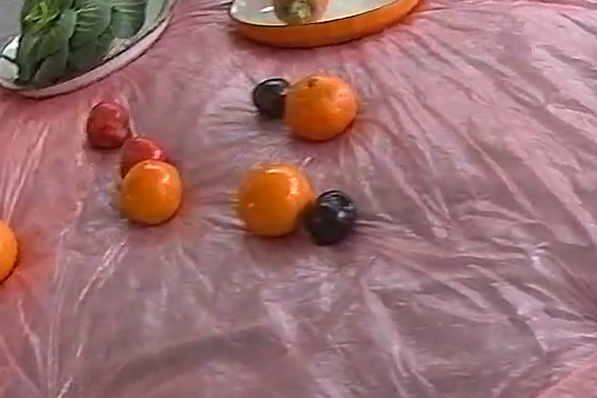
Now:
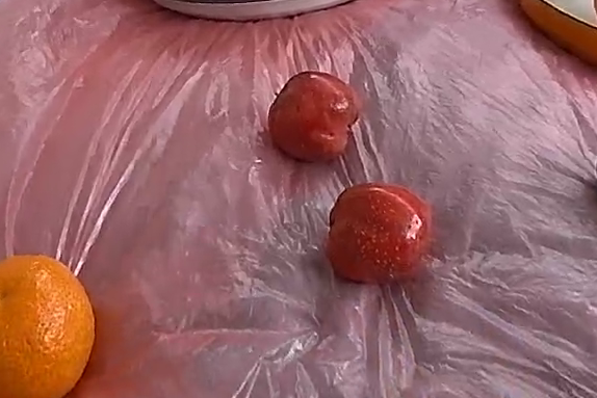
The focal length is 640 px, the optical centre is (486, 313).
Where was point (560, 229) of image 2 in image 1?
[233, 137]
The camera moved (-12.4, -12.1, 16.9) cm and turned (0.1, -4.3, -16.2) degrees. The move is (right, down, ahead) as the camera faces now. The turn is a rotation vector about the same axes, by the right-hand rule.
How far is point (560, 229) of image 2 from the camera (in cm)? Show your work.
In image 1: (233, 137)
Lens distortion: too large to triangulate
Estimated depth ≈ 22.1 cm
